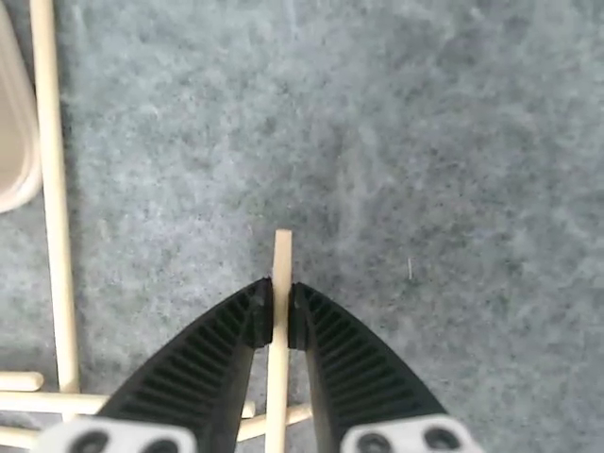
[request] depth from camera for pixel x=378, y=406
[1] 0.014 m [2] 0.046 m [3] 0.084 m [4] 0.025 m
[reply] [3] 0.084 m
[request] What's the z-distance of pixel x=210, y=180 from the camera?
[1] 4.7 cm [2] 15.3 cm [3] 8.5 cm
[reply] [2] 15.3 cm
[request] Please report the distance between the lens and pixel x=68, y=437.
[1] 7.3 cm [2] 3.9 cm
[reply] [1] 7.3 cm
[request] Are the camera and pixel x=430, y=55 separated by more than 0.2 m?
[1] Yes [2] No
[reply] [2] No
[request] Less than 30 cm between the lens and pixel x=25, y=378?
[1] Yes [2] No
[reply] [1] Yes
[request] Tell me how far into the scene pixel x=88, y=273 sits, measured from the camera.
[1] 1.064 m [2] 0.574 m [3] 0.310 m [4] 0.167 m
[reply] [4] 0.167 m
